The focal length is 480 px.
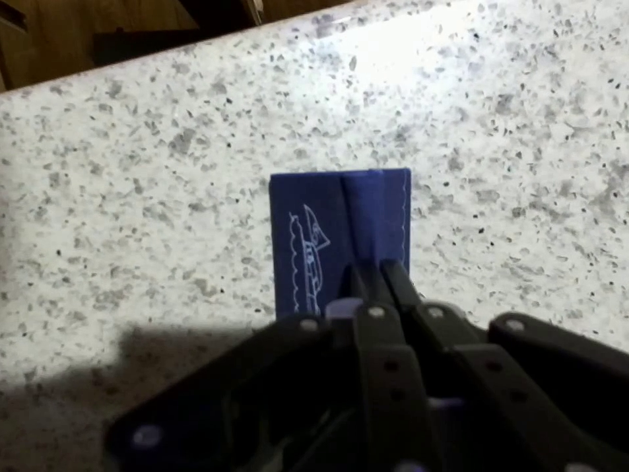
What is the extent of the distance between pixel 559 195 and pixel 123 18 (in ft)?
3.502

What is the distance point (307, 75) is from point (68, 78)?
0.109 meters

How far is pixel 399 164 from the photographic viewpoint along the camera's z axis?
227 millimetres

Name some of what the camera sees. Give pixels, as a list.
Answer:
- case [317, 230]

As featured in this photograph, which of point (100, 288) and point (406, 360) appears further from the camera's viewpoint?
point (100, 288)

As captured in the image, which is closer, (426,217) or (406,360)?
(406,360)

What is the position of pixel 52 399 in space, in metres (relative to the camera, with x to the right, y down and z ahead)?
(-0.130, 0.081, 0.234)

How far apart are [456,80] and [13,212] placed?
215 mm

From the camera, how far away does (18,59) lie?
1.044m

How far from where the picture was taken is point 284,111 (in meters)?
0.220

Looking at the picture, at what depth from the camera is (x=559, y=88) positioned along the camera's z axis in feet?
0.741

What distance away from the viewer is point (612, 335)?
0.241 metres

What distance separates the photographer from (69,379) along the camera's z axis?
0.233 m

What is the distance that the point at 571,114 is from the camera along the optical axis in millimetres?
228

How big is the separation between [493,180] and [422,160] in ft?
0.112

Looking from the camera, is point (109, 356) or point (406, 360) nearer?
point (406, 360)

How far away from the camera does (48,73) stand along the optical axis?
3.456 ft

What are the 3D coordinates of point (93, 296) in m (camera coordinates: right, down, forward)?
(-0.107, 0.029, 0.228)
